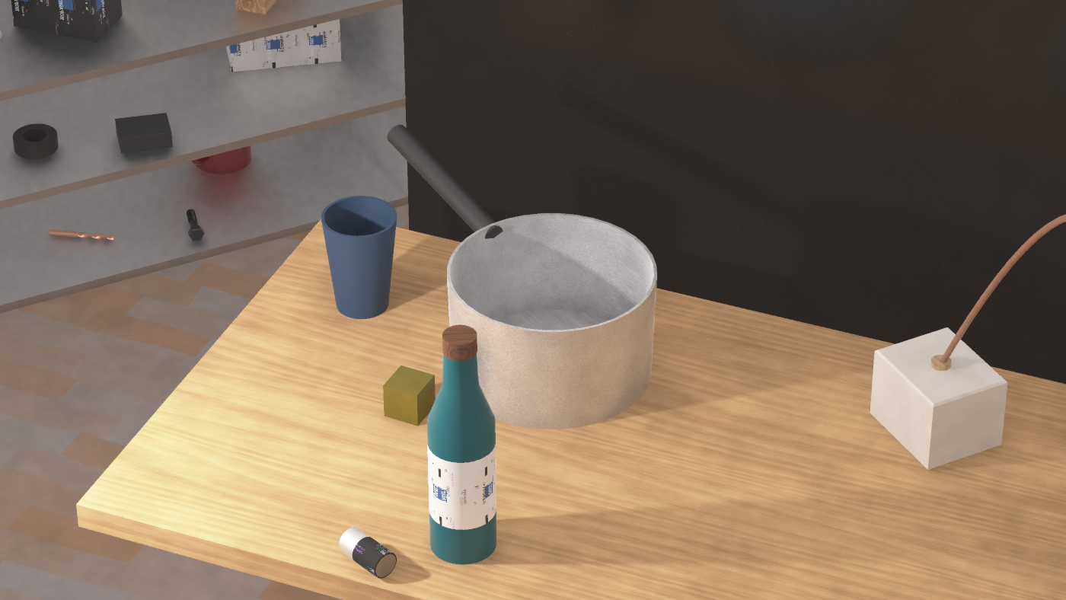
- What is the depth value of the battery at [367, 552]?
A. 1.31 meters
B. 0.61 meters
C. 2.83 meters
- C. 2.83 meters
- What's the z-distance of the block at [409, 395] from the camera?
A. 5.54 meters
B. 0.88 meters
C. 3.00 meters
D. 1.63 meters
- C. 3.00 meters
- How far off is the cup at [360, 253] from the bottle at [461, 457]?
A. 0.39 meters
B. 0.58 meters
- A. 0.39 meters
